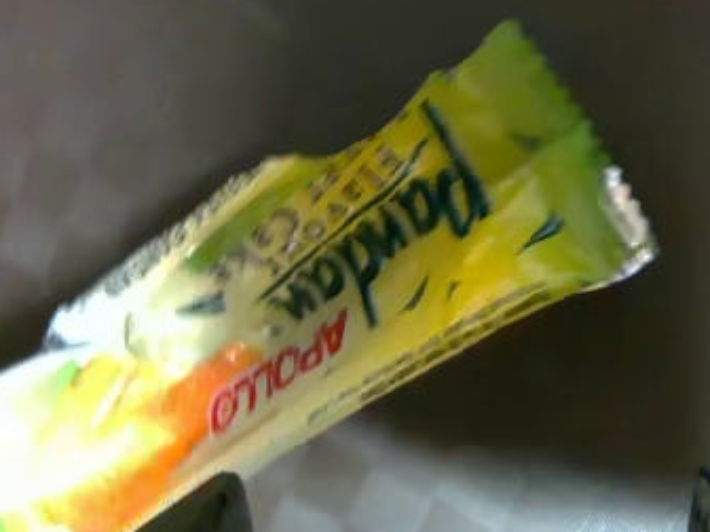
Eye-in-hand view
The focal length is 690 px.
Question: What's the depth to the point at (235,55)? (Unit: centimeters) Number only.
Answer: 12.9

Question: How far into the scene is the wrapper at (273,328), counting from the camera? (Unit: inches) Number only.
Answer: 4.3

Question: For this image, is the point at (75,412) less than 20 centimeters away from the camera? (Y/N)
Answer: Y

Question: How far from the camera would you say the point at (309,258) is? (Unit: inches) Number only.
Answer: 4.1

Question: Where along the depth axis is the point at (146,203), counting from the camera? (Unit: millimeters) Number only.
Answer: 137

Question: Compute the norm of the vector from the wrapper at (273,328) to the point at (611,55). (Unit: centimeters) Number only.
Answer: 6.9

